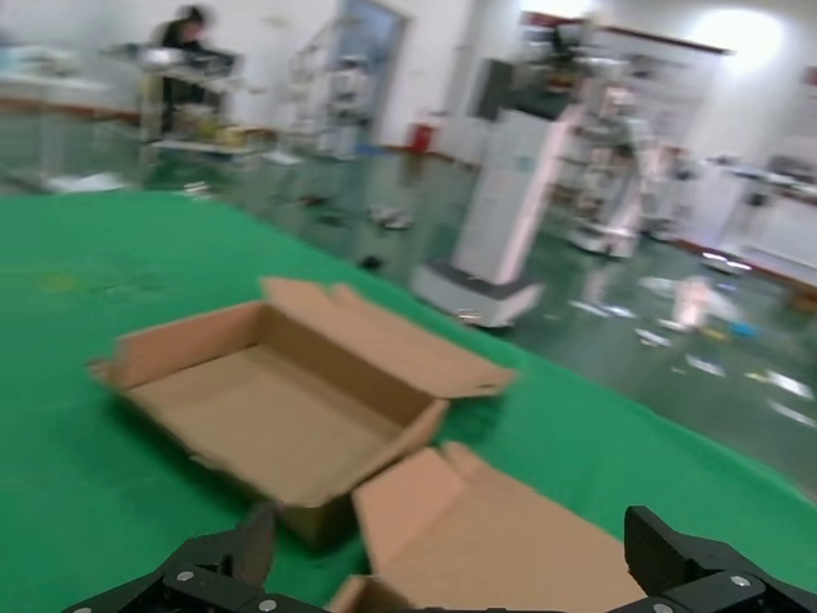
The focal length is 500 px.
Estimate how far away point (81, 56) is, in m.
4.182
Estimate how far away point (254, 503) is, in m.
0.385
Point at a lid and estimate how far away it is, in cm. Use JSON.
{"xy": [412, 354], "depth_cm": 62.8}
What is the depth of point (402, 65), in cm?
574.1
